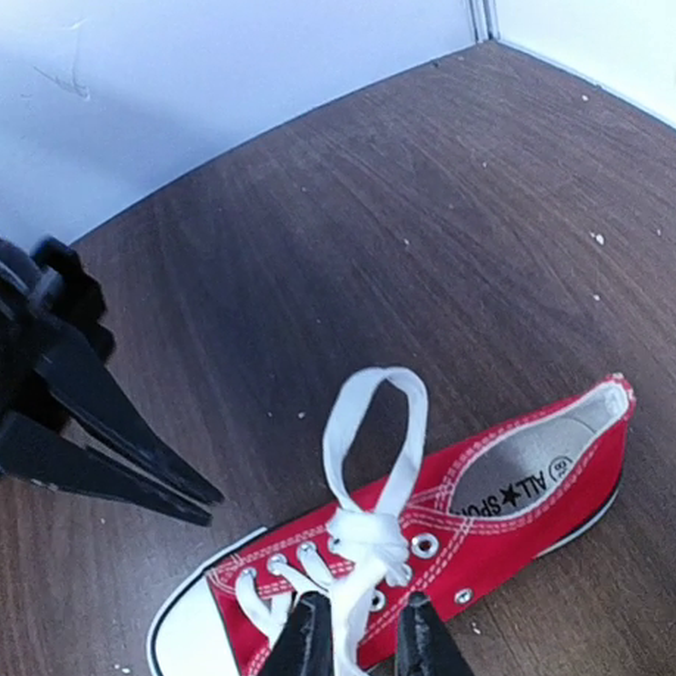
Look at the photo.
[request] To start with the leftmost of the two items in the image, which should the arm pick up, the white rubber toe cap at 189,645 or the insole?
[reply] the white rubber toe cap
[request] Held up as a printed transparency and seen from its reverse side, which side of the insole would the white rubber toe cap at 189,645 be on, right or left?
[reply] right
